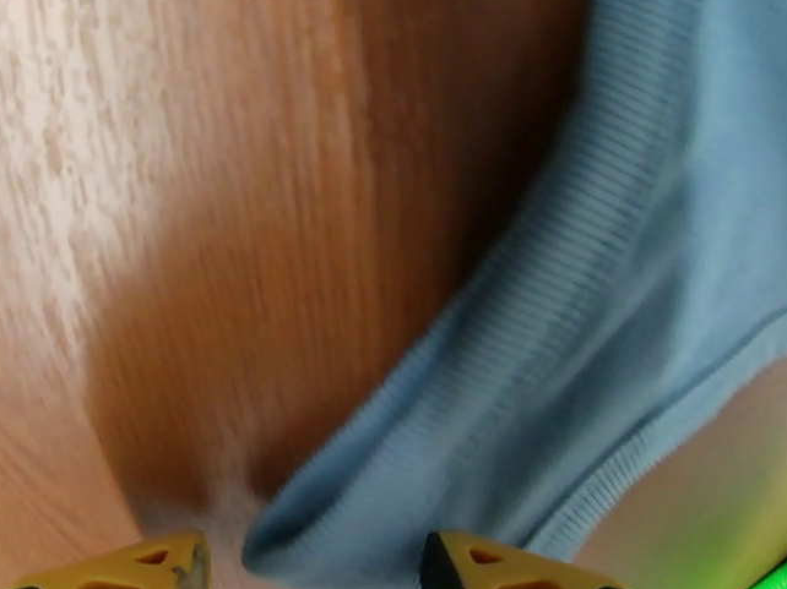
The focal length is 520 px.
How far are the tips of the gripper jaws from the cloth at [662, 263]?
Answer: My estimate: 7.6 cm.
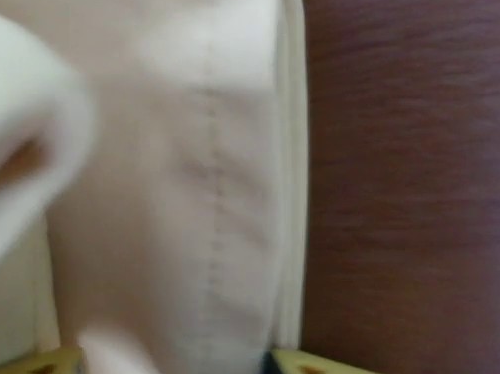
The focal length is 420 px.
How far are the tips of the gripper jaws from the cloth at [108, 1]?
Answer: My estimate: 8.3 cm.
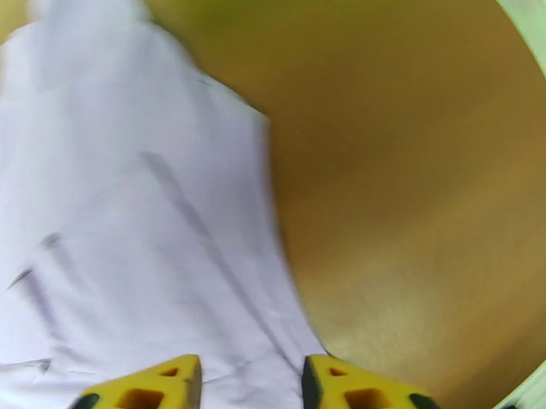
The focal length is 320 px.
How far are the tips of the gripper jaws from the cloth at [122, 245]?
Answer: My estimate: 14.5 cm.
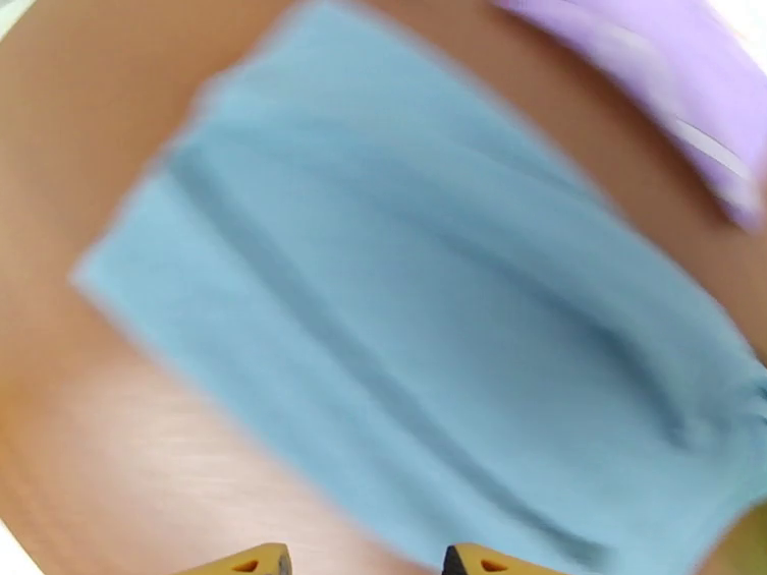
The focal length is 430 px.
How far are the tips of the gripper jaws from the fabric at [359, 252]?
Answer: My estimate: 13.8 cm.
